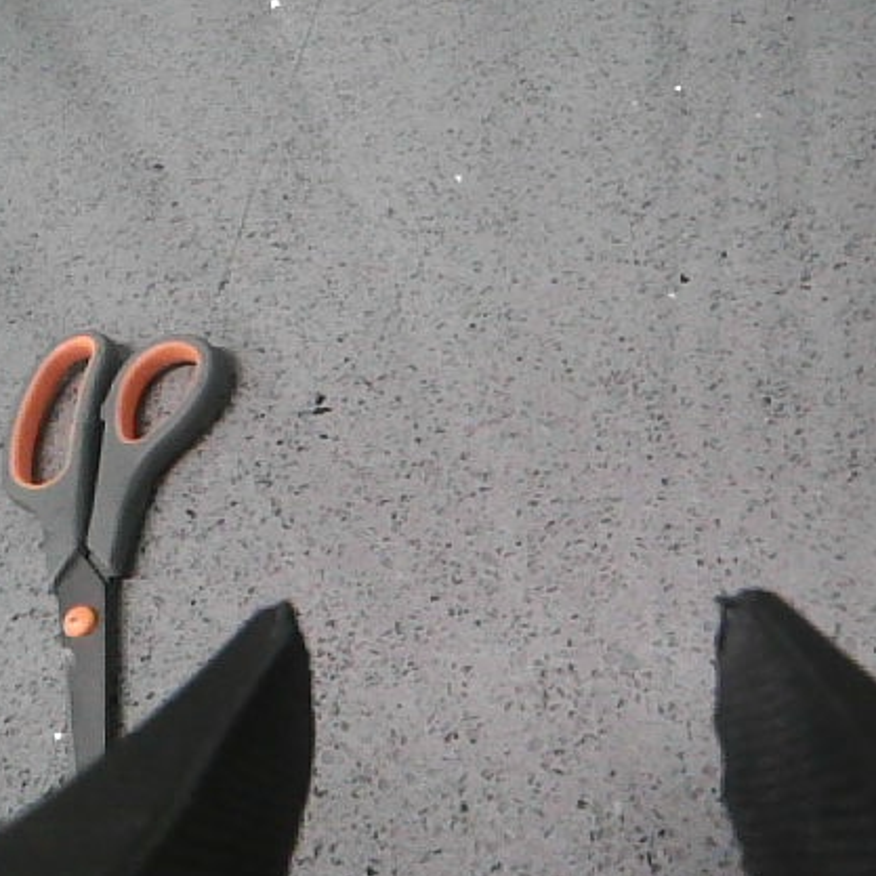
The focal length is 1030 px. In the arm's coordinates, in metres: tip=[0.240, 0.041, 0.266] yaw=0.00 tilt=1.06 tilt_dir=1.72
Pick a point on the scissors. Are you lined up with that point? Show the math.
Scissors: pixel (95, 494)
Spot straight below the gripper: below the image
Error right in the image ≈ -0.178 m
Error up in the image ≈ 0.143 m
Image right, in the arm's axes = (cos(yaw), sin(yaw)) = (cos(0.00), sin(0.00)) = (1.000, 0.000)
Image up, in the arm's axes = (-sin(yaw), cos(yaw)) = (0.000, 1.000)
Move = error right × image right + error up × image up = -0.178 × (1.000, 0.000) + 0.143 × (0.000, 1.000) = (-0.178, 0.143) m
New position = tip + move = (0.240, 0.041) + (-0.178, 0.143) = (0.062, 0.184) m
Distance to move = √((-0.178)² + 0.143²) = 0.228 m
Lined up (within 0.02 m)? 0.228 ≥ 0.02, so no
